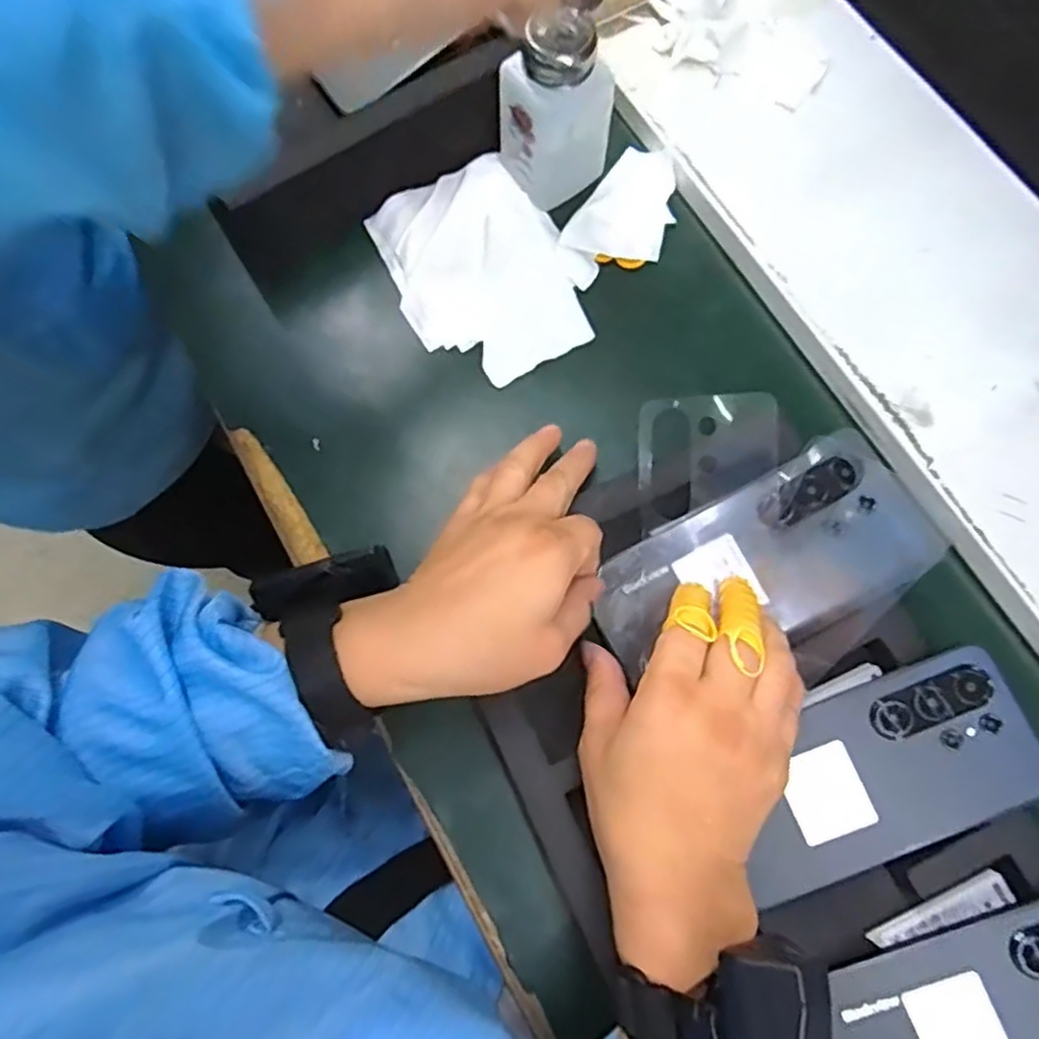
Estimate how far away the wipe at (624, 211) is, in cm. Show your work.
Edge pixels: (568, 221), (675, 221)
Physical size: about 6.9 cm
Apparent size = 675 - 568 = 107 px
Focal length: about 700 px
Depth = focal length * physical size / apparent size = 700 * 6.9 / 107 = 45.1 cm
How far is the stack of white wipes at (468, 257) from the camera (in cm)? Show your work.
Edge pixels: (439, 178), (538, 365)
Physical size: about 13.4 cm
Apparent size = sqrt((538 - 439)^2 + (365 - 178)^2) = 212 px
Depth = focal length * physical size / apparent size = 700 * 13.4 / 212 = 44.2 cm
